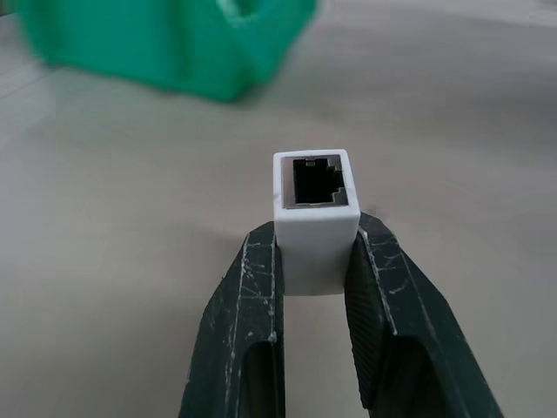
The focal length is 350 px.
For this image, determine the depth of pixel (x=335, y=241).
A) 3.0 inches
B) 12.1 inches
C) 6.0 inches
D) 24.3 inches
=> A) 3.0 inches
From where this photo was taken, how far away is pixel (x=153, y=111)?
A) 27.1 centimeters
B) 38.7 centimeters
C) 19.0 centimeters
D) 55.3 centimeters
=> C) 19.0 centimeters
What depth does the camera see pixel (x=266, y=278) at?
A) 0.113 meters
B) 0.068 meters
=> B) 0.068 meters
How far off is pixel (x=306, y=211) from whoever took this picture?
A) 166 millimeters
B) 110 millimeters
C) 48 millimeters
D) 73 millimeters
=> D) 73 millimeters
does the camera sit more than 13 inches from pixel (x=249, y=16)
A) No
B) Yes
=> A) No
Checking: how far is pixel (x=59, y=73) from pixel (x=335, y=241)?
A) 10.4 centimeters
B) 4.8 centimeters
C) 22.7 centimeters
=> C) 22.7 centimeters
